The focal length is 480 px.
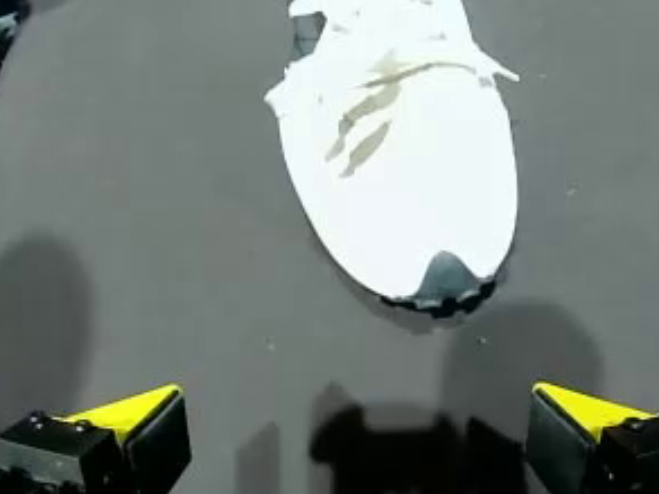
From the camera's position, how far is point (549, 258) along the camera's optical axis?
0.211m

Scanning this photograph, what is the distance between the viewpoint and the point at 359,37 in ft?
0.611

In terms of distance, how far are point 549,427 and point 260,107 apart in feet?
0.784

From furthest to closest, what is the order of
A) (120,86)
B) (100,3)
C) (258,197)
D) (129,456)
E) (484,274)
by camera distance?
(100,3), (120,86), (258,197), (484,274), (129,456)

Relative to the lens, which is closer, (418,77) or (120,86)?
(418,77)

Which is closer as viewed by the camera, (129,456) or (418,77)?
(129,456)

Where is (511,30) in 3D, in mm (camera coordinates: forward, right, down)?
(261, 112, -134)

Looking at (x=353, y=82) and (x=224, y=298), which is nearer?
(x=353, y=82)

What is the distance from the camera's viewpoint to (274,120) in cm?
27.1

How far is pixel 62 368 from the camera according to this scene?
0.246 metres

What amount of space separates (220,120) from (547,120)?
0.627ft

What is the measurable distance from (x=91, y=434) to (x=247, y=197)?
0.629 feet

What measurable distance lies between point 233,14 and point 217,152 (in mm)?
121

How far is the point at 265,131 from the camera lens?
0.270m

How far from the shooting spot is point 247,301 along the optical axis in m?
0.236

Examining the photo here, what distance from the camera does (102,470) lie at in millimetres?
71

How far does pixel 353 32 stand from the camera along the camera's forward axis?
189mm

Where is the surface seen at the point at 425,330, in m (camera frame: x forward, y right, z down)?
(0.213, 0.043, 0.038)

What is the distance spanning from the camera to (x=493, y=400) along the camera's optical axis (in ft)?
0.641

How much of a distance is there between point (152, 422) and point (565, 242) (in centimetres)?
19.6

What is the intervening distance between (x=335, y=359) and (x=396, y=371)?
0.094 ft

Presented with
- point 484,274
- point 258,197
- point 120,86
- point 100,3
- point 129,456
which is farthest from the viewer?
point 100,3

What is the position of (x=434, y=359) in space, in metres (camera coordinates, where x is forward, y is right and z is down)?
(0.207, 0.047, 0.051)
